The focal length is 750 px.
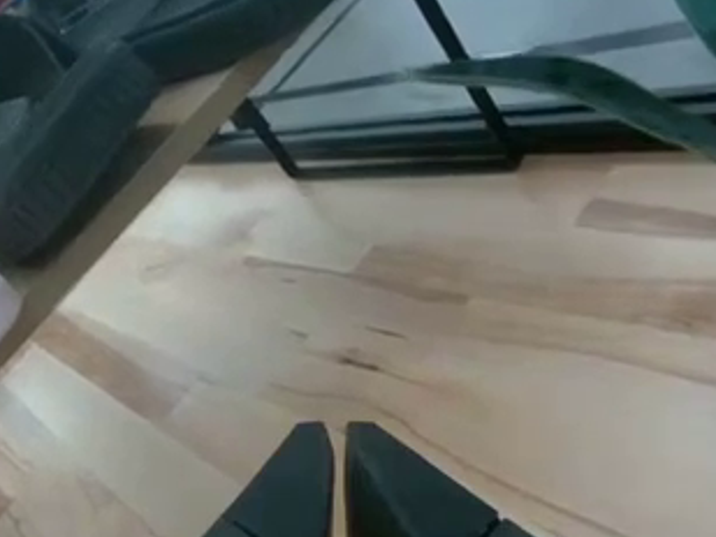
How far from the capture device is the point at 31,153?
24.7cm

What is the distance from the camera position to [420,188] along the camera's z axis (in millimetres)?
463

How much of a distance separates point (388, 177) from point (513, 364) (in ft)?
0.671

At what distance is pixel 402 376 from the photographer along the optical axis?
35.0cm

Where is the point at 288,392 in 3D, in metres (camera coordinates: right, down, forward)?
(-0.037, 0.065, 0.386)

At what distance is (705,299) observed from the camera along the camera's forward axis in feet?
0.969

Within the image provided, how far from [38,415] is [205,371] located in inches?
6.80

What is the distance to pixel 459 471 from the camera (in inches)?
11.56

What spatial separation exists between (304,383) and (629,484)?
17.6cm

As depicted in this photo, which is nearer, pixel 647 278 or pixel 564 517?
pixel 564 517

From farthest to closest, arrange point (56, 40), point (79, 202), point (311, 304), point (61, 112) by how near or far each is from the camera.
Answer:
1. point (311, 304)
2. point (56, 40)
3. point (79, 202)
4. point (61, 112)

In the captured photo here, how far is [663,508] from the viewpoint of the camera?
243 millimetres

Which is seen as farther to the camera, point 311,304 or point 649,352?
point 311,304

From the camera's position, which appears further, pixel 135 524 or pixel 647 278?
pixel 135 524

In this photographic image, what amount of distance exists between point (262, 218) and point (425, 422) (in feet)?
0.891

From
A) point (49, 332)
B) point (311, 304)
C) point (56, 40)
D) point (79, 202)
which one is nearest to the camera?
point (79, 202)

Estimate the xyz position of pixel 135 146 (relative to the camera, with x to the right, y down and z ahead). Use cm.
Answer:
(-8.8, -4.8, 29.1)

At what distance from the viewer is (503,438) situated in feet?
0.966

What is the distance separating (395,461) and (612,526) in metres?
0.185

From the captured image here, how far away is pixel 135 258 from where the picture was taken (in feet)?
2.112

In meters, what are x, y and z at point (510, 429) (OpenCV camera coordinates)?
(0.058, 0.063, 0.296)

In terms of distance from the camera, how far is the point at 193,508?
0.360 meters

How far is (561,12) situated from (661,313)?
0.711ft
